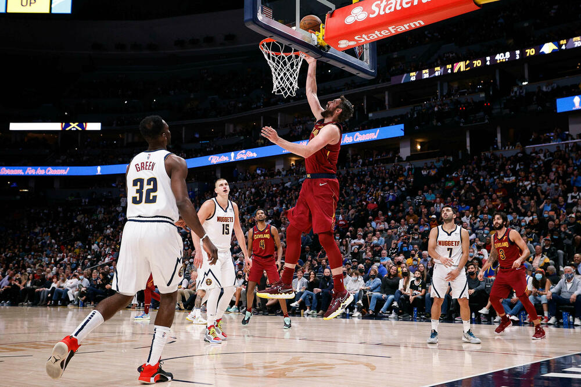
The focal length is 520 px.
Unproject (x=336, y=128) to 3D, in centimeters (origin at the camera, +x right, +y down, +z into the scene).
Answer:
(46, -65, 516)

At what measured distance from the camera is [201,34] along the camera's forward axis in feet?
134

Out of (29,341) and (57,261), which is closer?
(29,341)

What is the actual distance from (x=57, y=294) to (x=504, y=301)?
14.7 metres

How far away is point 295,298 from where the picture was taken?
14852 mm

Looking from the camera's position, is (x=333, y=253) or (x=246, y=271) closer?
(x=333, y=253)

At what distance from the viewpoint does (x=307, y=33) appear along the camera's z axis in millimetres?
7723

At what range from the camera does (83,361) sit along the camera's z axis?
560 centimetres

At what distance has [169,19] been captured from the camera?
40.5 m

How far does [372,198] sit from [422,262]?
8312 mm

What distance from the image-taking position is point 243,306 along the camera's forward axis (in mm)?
14883

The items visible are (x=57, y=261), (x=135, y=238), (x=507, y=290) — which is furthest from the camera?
(x=57, y=261)

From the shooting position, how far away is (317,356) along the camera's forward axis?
6102 millimetres

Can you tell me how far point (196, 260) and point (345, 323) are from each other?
696 centimetres

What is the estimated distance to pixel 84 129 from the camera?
38.5 metres

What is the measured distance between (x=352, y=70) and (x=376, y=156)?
20.1 meters

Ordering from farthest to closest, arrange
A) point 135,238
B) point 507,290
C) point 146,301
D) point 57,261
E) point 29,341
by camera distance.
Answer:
point 57,261 > point 146,301 > point 507,290 > point 29,341 > point 135,238

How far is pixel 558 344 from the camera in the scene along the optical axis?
7.39m

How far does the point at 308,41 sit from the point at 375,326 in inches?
236

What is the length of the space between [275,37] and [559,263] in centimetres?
901

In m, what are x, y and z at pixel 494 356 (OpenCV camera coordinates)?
(2.41, 1.92, 6.15)

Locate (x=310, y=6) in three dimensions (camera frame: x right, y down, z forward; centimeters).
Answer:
(31, -291, 809)

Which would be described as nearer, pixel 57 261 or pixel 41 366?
pixel 41 366
